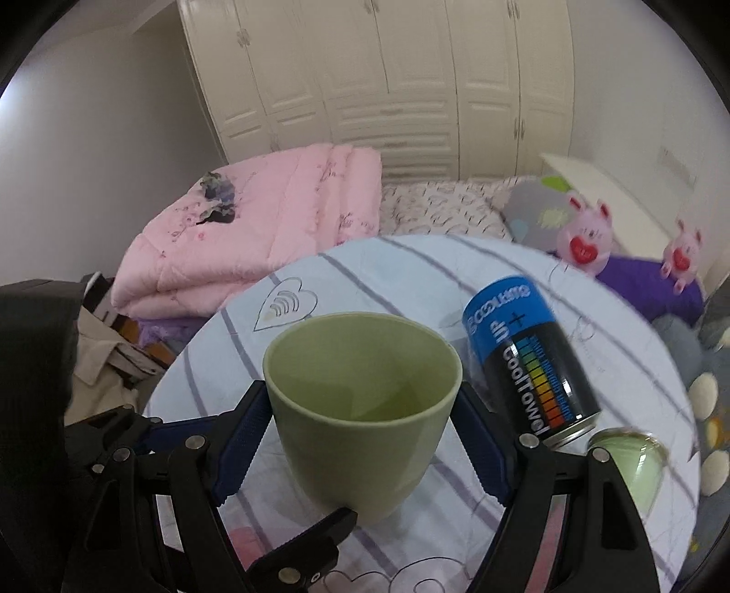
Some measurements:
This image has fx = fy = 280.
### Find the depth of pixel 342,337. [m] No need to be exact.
Approximately 0.14 m

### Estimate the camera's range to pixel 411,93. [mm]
Approximately 1241 mm

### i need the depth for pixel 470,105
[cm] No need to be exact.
Approximately 123 cm

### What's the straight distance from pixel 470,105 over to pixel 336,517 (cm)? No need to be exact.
Approximately 184 cm

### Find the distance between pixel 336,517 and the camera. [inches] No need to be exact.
Approximately 4 in

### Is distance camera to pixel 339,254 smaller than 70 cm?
Yes

